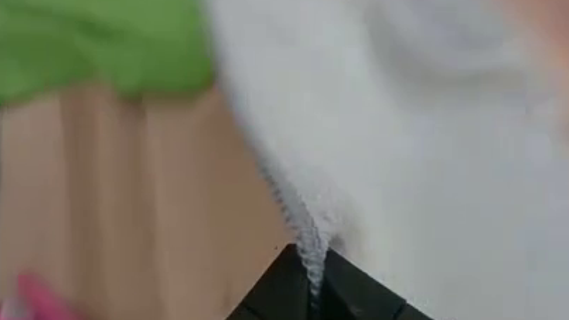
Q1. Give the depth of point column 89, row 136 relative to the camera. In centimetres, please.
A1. Approximately 39.1 centimetres.

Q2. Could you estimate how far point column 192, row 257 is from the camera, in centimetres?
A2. It's roughly 33.1 centimetres from the lens.

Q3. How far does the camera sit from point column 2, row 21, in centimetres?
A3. Approximately 44.6 centimetres.

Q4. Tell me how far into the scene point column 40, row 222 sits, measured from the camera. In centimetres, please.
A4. Its depth is about 36.3 centimetres.

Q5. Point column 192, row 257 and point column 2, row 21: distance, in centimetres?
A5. About 31.4 centimetres apart.

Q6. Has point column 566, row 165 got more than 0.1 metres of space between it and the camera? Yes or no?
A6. yes

